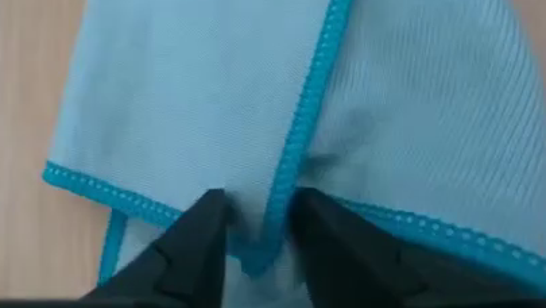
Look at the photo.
depth to the spot at (204, 231) (centimeters):
8
the spot at (446, 223) camera range (centimeters):
9
camera range to the spot at (285, 66) (centimeters):
11
the spot at (174, 49) range from camera (centimeters):
13
spatial distance the spot at (204, 231) to the spot at (285, 66) (centimeters):
5
Euclidean the spot at (356, 54)–the spot at (130, 234) (centimeters):
8
